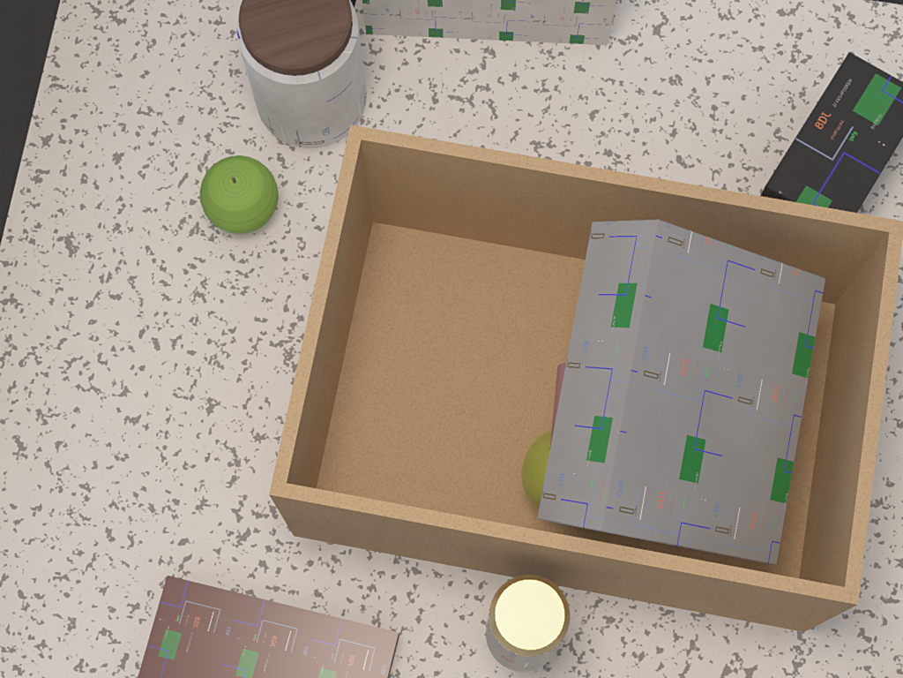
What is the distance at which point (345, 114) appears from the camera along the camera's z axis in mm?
1286

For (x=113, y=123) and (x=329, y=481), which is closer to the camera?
(x=329, y=481)

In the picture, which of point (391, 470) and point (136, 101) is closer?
point (391, 470)

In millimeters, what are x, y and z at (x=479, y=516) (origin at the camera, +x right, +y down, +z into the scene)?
(21, 131, 1245)

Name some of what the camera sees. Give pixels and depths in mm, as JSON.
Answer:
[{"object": "jar", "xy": [303, 67], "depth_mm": 1188}]

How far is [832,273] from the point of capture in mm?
1224

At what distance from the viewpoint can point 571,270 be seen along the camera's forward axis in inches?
51.03

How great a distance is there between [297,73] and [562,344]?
0.286 m

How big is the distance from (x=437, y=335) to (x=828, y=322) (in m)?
0.298

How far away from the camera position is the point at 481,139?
4.360 ft

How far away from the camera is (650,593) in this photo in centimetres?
118.4

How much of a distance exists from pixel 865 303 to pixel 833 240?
0.161ft

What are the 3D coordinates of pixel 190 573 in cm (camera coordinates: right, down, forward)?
(-19.2, 17.2, 123.7)

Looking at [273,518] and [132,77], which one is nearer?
[273,518]

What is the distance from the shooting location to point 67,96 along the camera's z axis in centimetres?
134.0

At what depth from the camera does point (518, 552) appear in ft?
3.659

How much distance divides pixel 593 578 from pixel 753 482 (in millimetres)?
133

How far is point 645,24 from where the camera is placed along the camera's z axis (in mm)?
1355
